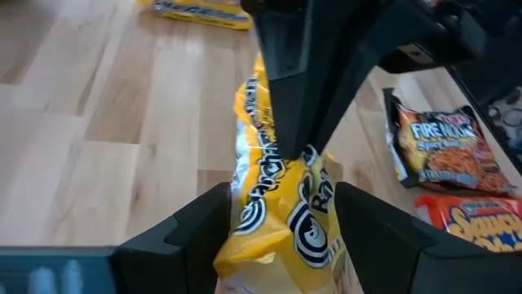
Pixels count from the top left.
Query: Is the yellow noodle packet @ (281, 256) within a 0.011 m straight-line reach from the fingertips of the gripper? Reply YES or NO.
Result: NO
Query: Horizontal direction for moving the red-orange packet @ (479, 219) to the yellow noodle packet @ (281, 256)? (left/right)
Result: left
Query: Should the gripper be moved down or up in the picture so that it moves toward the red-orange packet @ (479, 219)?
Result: down
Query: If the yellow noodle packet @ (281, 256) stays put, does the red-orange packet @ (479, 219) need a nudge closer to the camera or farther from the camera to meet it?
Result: closer
